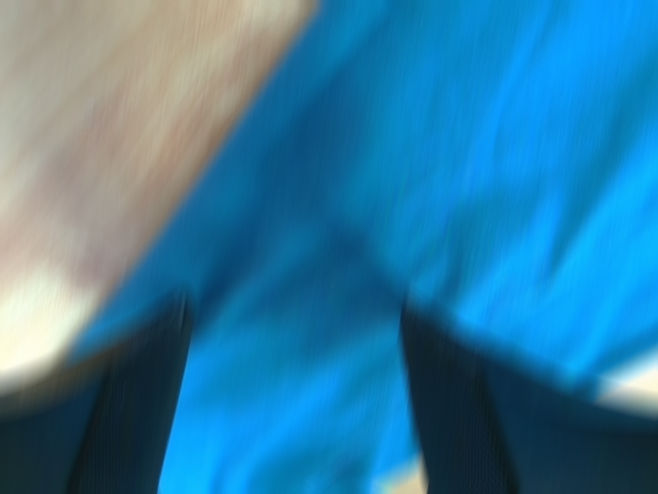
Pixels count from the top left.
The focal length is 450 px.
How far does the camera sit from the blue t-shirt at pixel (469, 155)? 5.0 inches.
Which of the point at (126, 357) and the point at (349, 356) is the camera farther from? The point at (349, 356).
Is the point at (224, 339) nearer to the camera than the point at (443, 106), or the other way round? The point at (443, 106).
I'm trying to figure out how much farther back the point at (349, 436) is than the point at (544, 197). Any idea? 2.5 inches.
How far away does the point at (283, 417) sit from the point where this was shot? 7.4 inches.
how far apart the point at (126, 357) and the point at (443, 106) 3.8 inches.
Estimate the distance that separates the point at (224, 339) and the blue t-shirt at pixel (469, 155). 3.9 inches.
